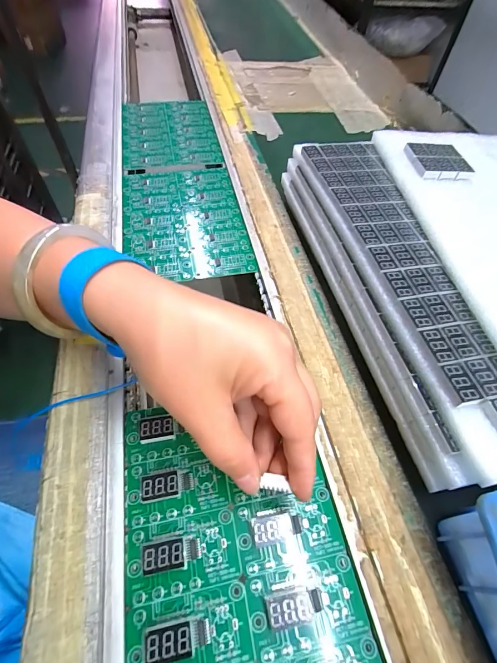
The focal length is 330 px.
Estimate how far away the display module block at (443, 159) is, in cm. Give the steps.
Edges: (404, 148), (474, 173)
Physical size ≈ 6.5 cm
Size in the image = sqrt((474 - 404)^2 + (173 - 148)^2) = 74 px
Distance from the camera = focal length * physical size / size in the image = 330 * 6.5 / 74 = 29.0 cm
